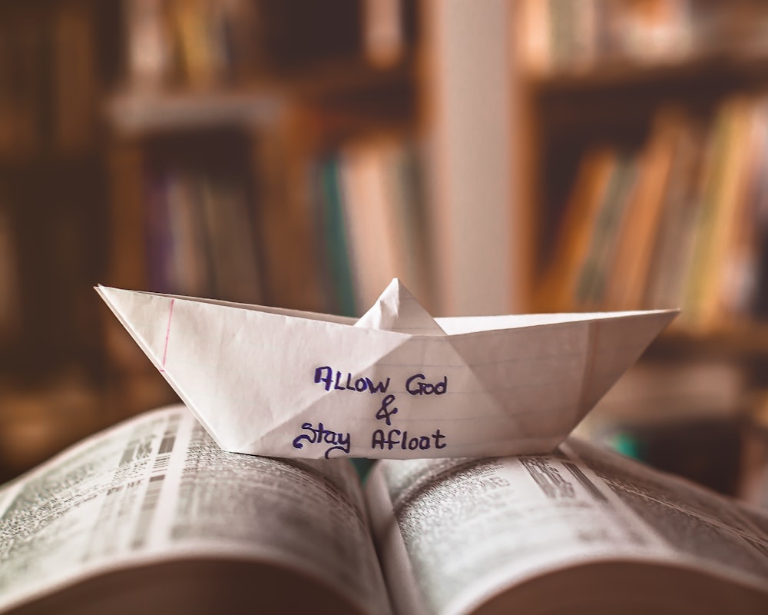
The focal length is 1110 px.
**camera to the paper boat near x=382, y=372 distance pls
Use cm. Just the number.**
31.5

